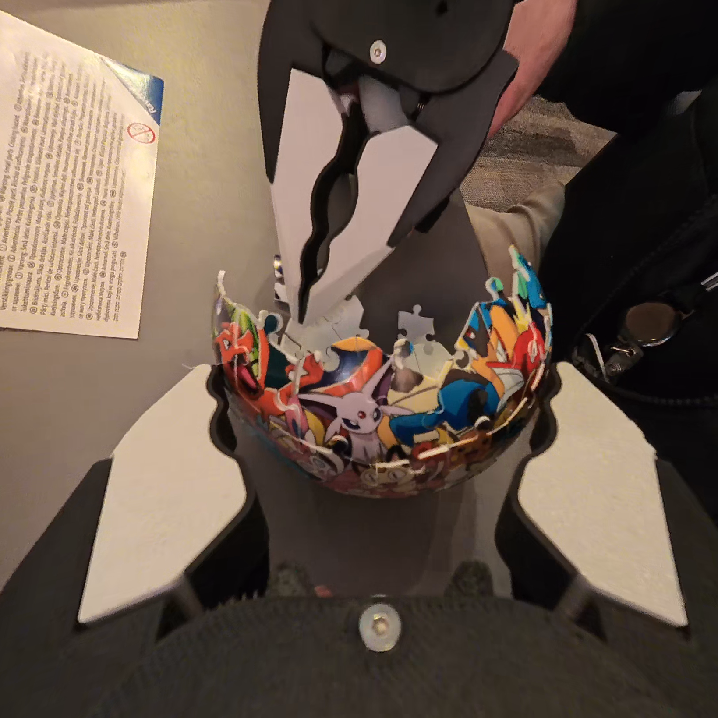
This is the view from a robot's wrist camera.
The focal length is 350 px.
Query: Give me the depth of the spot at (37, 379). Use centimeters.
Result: 15.9 cm
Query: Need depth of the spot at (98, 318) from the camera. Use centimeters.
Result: 17.3 cm
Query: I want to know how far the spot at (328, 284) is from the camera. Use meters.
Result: 0.167 m
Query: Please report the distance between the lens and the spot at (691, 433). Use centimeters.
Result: 16.8 cm
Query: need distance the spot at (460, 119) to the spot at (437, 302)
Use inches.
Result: 5.0 in
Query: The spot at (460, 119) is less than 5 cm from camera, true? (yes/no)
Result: No
